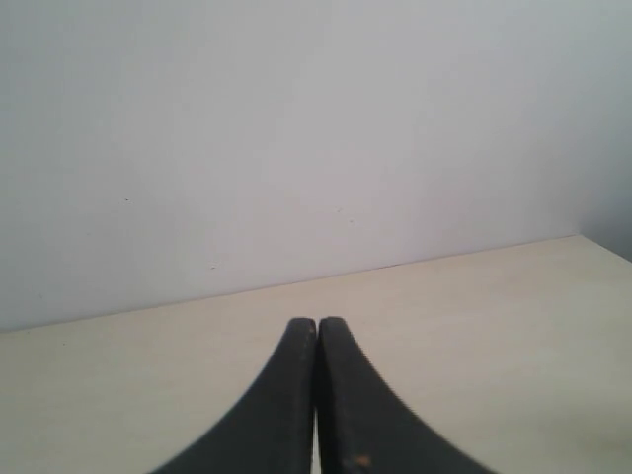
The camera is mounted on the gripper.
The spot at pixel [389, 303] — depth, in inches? 24.2 inches
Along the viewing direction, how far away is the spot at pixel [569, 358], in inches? 18.6 inches
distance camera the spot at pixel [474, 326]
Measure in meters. 0.543 meters
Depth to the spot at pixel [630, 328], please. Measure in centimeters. 50.6 centimeters
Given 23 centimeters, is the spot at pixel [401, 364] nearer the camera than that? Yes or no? no
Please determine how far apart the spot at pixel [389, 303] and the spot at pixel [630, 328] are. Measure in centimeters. 25.5 centimeters
